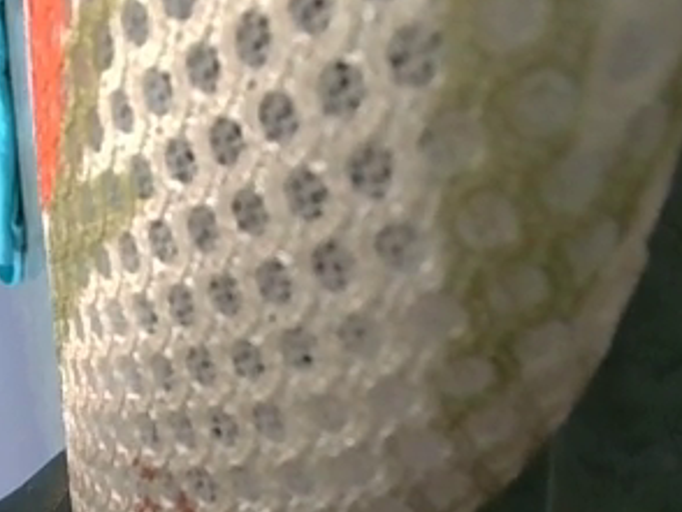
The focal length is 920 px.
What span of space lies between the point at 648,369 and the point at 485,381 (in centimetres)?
6.4

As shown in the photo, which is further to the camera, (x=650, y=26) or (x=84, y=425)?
(x=84, y=425)

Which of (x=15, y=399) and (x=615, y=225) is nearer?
(x=615, y=225)

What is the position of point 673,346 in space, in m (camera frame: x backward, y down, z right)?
(-0.111, 0.011, 0.039)

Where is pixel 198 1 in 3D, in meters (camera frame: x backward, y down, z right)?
(-0.054, -0.015, -0.008)

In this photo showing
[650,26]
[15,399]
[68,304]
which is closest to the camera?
[650,26]

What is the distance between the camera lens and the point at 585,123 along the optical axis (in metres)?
0.050

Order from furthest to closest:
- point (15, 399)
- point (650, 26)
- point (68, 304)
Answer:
1. point (15, 399)
2. point (68, 304)
3. point (650, 26)

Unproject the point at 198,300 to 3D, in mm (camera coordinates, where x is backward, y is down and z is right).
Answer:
(-60, 3, -10)

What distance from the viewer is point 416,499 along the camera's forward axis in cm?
6.2

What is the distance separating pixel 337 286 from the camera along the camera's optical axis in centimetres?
5.6

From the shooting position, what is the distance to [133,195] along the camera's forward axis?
0.061 metres

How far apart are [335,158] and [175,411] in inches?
0.92

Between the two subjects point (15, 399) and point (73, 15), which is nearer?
point (73, 15)

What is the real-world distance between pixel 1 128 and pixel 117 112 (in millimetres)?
523

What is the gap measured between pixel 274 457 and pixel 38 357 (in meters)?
0.640

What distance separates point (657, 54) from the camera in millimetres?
49

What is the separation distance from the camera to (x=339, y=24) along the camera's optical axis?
1.97 inches

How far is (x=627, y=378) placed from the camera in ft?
0.388

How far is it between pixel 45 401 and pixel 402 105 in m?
0.681

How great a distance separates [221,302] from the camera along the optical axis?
0.197 ft

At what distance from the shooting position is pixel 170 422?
2.56 inches
